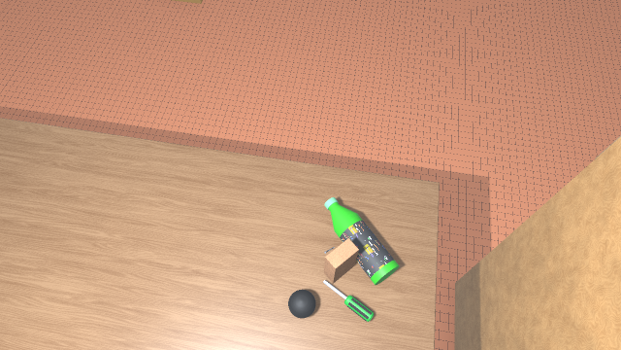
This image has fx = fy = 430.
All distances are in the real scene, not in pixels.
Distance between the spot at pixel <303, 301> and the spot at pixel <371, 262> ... 16.1 centimeters
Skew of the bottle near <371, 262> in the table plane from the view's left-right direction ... 56°
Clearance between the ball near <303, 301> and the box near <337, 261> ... 5.3 centimeters
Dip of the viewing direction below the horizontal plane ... 61°
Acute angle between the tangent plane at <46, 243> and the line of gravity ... 90°
